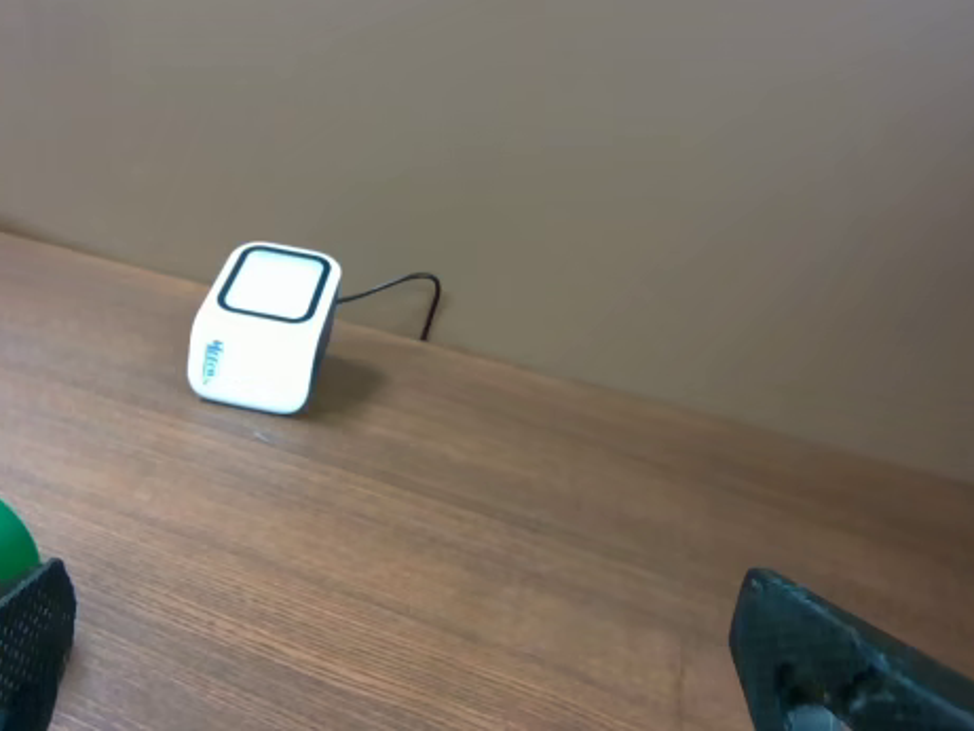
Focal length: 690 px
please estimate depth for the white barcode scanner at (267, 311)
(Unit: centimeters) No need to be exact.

Depth: 50 cm.

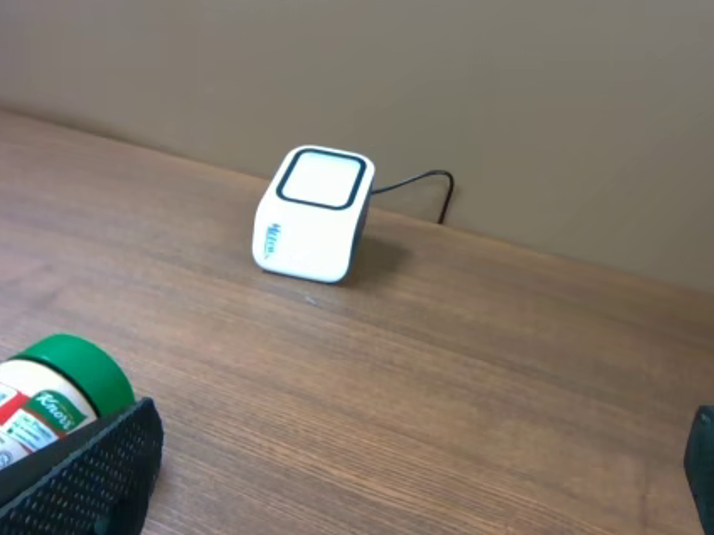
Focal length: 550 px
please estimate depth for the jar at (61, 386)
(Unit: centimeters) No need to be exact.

Depth: 26 cm.

